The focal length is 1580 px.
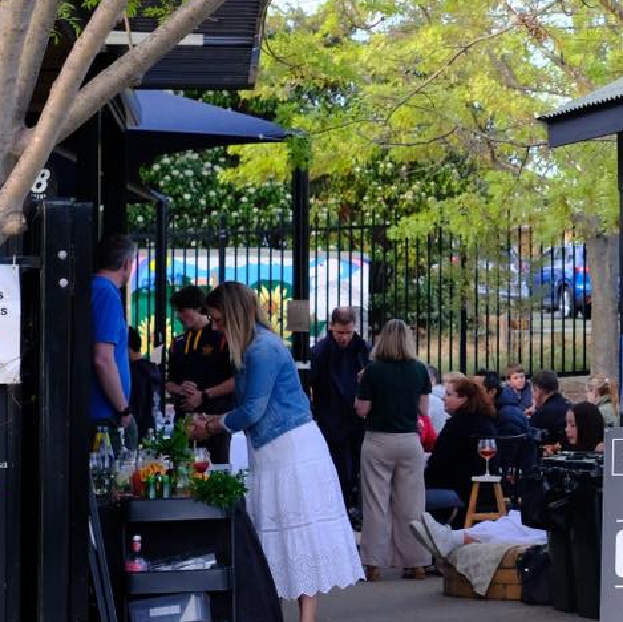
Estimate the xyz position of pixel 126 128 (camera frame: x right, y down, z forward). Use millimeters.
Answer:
(-1465, -1452, 12605)

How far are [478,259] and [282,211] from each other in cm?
434

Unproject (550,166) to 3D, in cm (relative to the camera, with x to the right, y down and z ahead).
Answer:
(288, -173, 1885)

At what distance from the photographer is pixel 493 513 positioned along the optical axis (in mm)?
12461

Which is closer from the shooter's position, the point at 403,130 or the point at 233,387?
the point at 233,387

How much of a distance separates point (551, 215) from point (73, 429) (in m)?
11.8

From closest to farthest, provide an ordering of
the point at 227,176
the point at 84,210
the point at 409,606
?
the point at 84,210, the point at 409,606, the point at 227,176

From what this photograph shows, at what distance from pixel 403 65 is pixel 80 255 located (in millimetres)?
11517

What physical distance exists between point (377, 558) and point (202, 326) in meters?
2.18

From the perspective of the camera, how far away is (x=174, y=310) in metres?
13.4

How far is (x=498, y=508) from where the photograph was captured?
12.3m

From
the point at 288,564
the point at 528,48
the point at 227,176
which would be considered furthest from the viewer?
the point at 227,176

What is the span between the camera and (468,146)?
63.5 ft

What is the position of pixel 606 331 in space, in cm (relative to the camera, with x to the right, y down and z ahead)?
(359, 26, 1913)

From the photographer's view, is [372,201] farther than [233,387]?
Yes

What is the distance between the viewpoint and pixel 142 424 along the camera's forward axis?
1182cm

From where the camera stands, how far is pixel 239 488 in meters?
7.84

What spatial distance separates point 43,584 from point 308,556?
1.81 metres

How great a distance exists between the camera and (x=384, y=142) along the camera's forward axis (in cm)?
1917

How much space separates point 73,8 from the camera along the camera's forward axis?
799 cm

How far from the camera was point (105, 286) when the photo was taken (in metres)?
8.09

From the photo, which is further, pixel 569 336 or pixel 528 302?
pixel 569 336

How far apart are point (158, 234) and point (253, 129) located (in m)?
3.32
